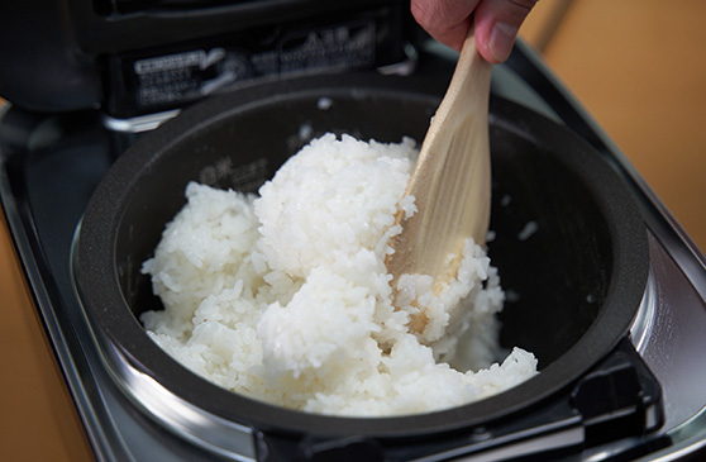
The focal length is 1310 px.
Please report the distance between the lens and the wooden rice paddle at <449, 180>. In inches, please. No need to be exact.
21 in

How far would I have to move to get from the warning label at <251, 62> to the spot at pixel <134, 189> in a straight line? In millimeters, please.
104 mm

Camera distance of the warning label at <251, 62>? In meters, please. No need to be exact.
0.61 m

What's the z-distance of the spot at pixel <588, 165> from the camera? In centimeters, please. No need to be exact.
55 cm

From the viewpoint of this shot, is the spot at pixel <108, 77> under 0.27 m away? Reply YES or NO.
NO

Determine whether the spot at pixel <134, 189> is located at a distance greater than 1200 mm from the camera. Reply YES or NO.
NO

